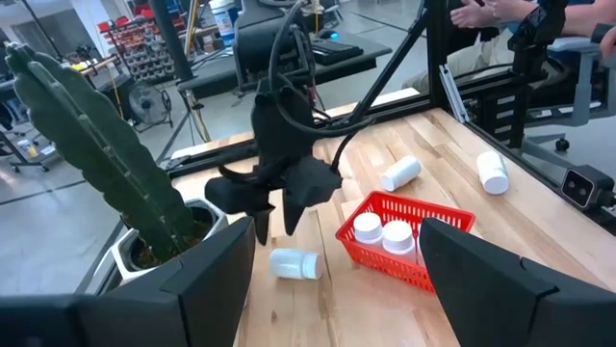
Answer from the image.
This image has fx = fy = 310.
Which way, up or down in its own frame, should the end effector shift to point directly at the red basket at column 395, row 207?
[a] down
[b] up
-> a
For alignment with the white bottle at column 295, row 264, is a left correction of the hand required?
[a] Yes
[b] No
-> a
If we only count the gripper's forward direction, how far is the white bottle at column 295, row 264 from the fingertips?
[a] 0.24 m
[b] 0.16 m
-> a
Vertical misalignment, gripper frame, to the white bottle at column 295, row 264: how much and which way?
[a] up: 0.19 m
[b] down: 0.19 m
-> b
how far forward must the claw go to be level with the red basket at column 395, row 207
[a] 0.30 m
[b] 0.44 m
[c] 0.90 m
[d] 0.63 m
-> a
